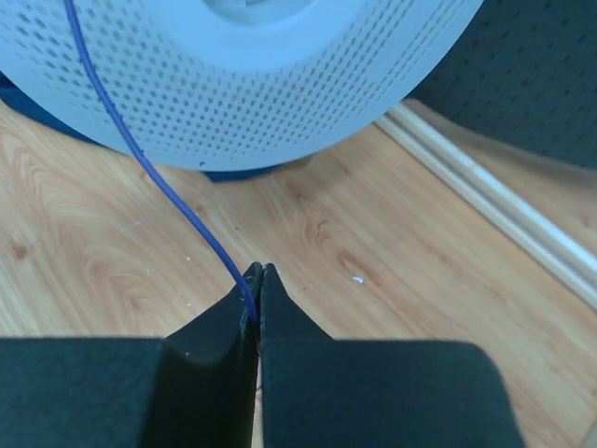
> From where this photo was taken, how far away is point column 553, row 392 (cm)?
37.7
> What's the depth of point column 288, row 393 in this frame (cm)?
3.1
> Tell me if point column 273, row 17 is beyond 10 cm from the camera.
yep
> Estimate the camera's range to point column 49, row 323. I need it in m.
0.346
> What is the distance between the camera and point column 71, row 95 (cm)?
14.5
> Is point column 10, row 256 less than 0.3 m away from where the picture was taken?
nope
